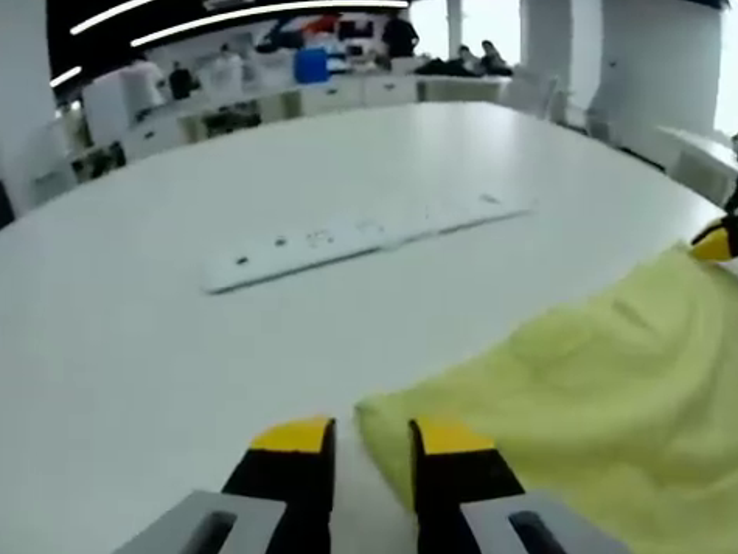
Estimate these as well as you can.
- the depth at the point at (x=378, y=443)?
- 12.2 cm
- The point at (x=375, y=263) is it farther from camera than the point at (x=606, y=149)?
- No
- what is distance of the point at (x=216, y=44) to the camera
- 434.3 cm
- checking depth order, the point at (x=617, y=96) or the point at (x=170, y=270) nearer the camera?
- The point at (x=170, y=270)
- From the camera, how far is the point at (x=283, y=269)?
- 22.4 cm
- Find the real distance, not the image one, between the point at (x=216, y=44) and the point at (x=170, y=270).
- 638.0 cm
